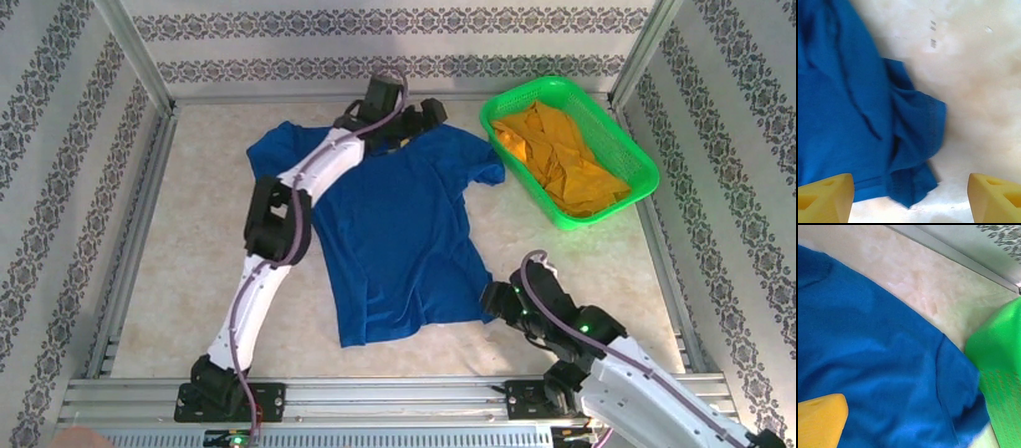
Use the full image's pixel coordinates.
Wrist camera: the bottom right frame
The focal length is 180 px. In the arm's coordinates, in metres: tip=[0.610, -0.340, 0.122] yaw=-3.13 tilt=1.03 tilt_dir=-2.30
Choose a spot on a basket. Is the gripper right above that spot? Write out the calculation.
Basket: at (999, 378)
Spot straight below the gripper: (858, 395)
Error right in the picture ≈ 0.150 m
Error up in the picture ≈ 0.015 m
Picture right, in the arm's axes = (cos(yaw), sin(yaw)) = (cos(-3.13), sin(-3.13)) = (-1.000, -0.012)
Picture up, in the arm's axes = (-sin(yaw), cos(yaw)) = (0.012, -1.000)
Move = error right · picture right + error up · picture up = 0.150 · (-1.000, -0.012) + 0.015 · (0.012, -1.000) = (-0.150, -0.017) m
New position = tip + move = (0.610, -0.340) + (-0.150, -0.017) = (0.460, -0.357) m
Length of the move = √((-0.150)² + (-0.017)²) = 0.151 m
Lined up (within 0.02 m)? 0.151 ≥ 0.02, so no
